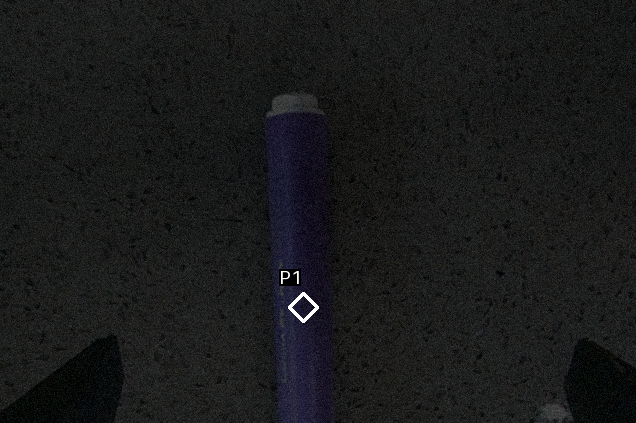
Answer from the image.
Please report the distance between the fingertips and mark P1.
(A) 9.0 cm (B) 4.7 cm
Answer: B
